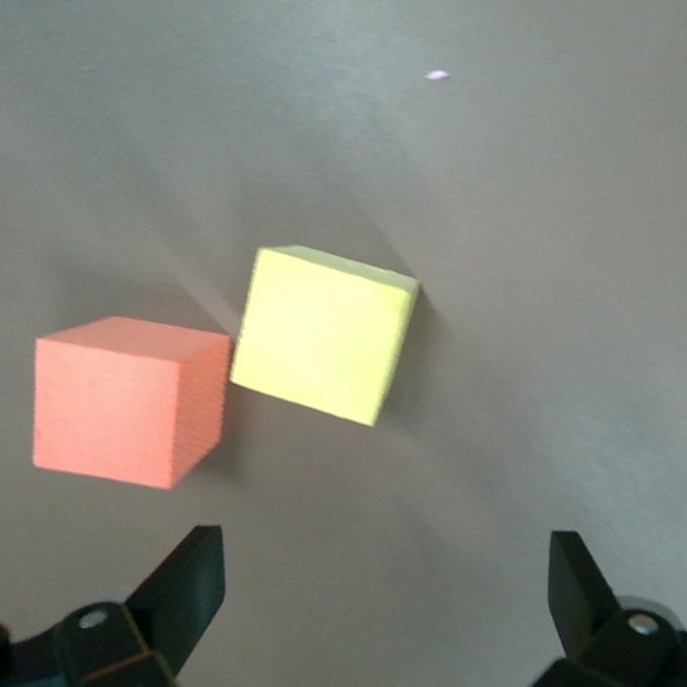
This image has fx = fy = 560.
(1) With the camera looking straight north, which compass direction, east or west, leads from the pink block @ (129, 390) toward the yellow block @ (327, 315)?
Solution: east
(2) With the camera looking straight north, which compass direction, east or west, leads from the pink block @ (129, 390) toward the yellow block @ (327, 315)?
Solution: east
